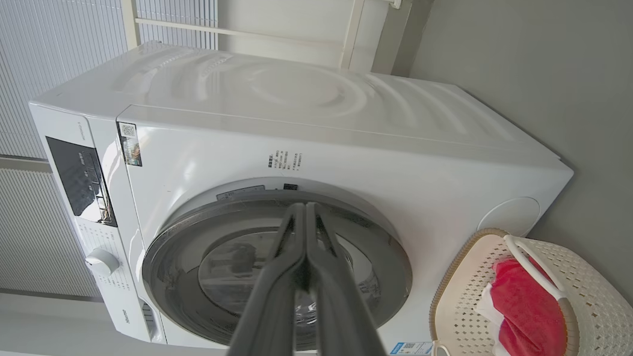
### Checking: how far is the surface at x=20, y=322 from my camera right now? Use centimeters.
approximately 184.3 centimeters

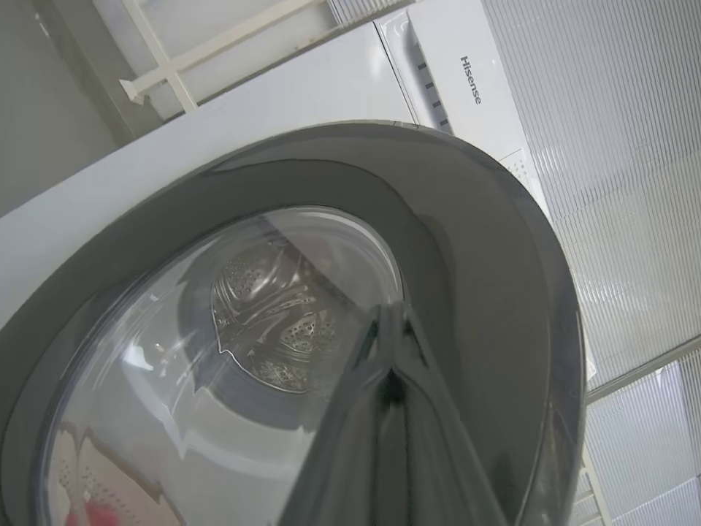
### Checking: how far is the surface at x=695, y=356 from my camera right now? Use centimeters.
approximately 143.5 centimeters

